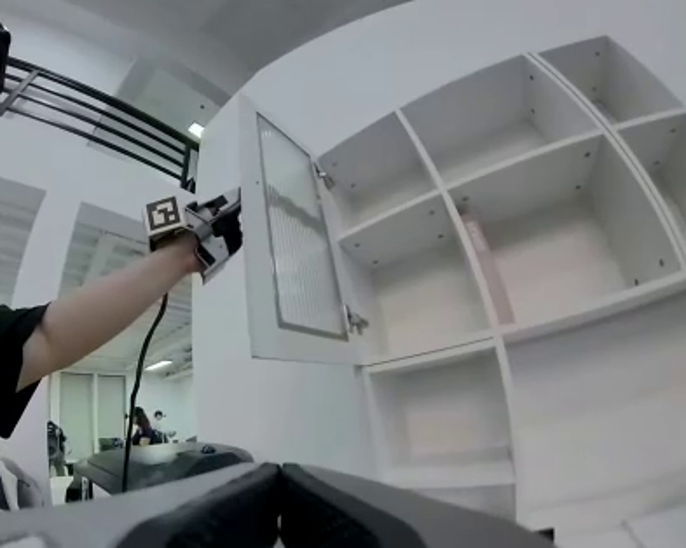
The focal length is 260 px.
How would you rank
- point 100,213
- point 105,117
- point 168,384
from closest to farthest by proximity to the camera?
point 100,213
point 105,117
point 168,384

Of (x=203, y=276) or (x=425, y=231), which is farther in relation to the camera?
(x=425, y=231)

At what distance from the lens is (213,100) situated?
3042 millimetres

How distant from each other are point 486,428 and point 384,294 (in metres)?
0.478

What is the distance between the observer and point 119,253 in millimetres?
1730

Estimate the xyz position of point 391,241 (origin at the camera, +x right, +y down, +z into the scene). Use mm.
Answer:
(135, -90, 751)

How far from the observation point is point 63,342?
22.4 cm

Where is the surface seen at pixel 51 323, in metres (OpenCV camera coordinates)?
(-0.391, 0.046, 0.217)

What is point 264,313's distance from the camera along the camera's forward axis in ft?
1.185

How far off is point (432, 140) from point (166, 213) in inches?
31.86

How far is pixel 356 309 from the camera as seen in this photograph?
636mm

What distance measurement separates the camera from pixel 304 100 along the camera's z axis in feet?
4.849

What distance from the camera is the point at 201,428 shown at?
43.15 inches

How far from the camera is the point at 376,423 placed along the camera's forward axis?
51.0cm

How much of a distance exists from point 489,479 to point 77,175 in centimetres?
217.7

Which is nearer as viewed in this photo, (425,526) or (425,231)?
(425,526)

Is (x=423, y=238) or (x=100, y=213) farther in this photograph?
(x=100, y=213)

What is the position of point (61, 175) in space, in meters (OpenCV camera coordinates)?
(-1.529, -0.688, 0.979)

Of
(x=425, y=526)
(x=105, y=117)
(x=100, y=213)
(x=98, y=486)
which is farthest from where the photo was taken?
(x=105, y=117)

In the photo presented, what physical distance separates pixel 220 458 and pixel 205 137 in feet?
8.755

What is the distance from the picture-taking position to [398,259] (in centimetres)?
84.6

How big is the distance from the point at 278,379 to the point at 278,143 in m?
0.815

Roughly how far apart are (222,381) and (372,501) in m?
1.286
